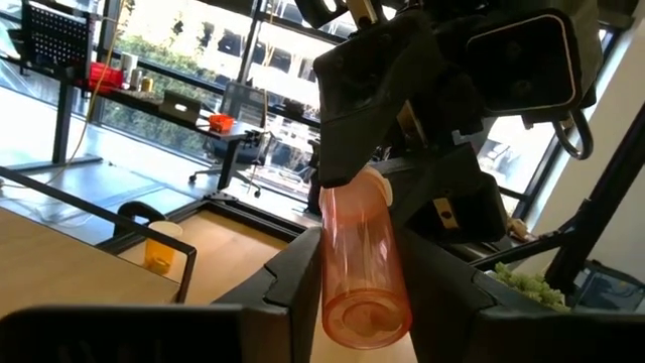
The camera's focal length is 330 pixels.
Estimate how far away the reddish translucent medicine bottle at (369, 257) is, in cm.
9.7
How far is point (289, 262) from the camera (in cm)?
7.6
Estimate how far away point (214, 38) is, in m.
3.142
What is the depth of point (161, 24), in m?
3.127
